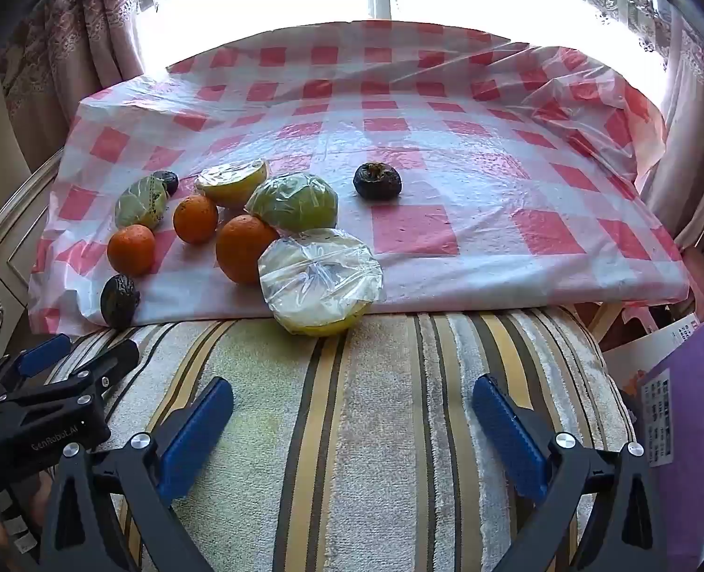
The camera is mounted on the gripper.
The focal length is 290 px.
The striped towel at (375, 434) sits 4 inches from the camera.
The red checkered plastic cloth at (446, 129) sits 13 inches from the camera.
The spot at pixel (473, 127) sits 13 inches from the camera.
The spot at pixel (383, 168) sits 8 inches from the camera.
